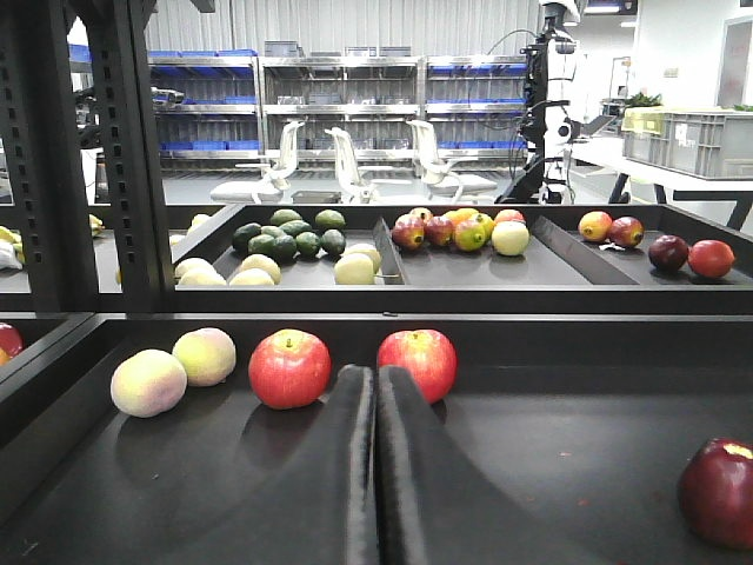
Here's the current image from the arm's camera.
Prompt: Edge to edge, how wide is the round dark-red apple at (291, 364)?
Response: 10 cm

